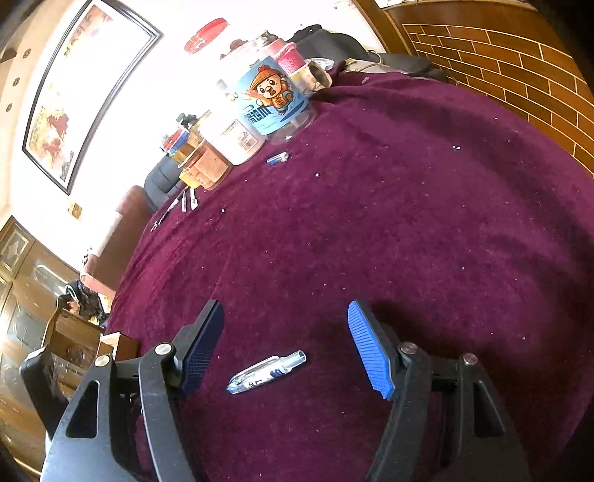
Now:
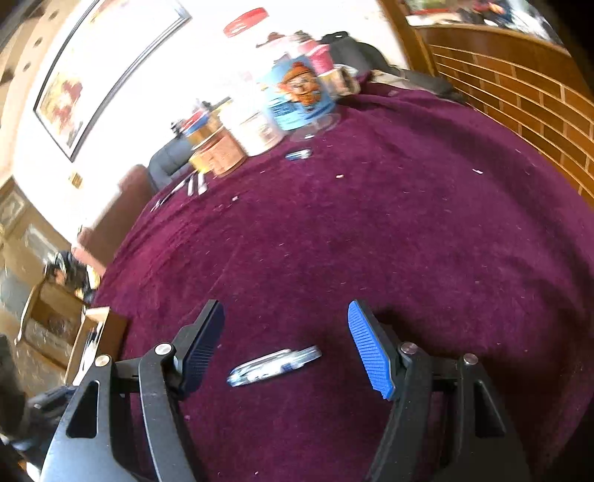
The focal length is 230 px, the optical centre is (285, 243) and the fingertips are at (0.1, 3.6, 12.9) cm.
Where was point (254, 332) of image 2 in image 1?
[247, 340]
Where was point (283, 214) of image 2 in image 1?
[266, 221]
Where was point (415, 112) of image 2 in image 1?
[388, 96]
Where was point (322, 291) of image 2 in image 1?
[306, 294]
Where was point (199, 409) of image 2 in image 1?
[205, 417]
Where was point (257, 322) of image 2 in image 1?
[249, 330]
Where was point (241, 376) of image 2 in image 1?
[238, 384]
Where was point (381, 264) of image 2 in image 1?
[360, 260]
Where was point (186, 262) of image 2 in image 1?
[185, 279]
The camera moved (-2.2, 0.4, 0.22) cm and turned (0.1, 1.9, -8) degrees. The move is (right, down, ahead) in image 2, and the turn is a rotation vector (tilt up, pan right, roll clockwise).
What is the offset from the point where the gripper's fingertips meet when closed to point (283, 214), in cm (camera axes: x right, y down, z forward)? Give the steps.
In image 1: (266, 221)
Lens distortion: small
Without the rotation = (266, 221) rotated by (-0.1, -1.9, 8) degrees = (262, 218)
Disparity in x = 262 - 283 = -21 px
Pixels from centre = 262 - 285 = -23 px
Depth = (focal length × move right - pixels from centre × move ahead) / disparity = (230 × (-2.2) - (-23) × 0.22) / (-21) = (-506 - (-5.06)) / (-21) = -500.94 / (-21) = 23.9 cm
Right of the camera = (x - centre x) × depth / focal length = (283 - 285) × 23.9 / 230 = -0.2 cm
Down from the camera = (y - centre y) × depth / focal length = (214 - 243) × 23.9 / 230 = -3.0 cm
Offset = (right, down, depth) - fingertips = (-0.2, -3.0, 23.9) - (0.1, 3.6, 12.9) = (-0.3, -6.6, 11.0) cm
Would the fingertips close on that exact spot? no
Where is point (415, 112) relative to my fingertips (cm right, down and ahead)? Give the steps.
In image 1: (388, 96)
Lens distortion: too large to triangulate
Depth ≈ 19.5 cm
Right of the camera ≈ 14.6 cm
Down from the camera ≈ -14.8 cm
Offset = (right, down, depth) - fingertips = (14.6, -14.8, 19.5) - (0.1, 3.6, 12.9) = (14.5, -18.4, 6.6) cm
Would the fingertips close on that exact spot? no
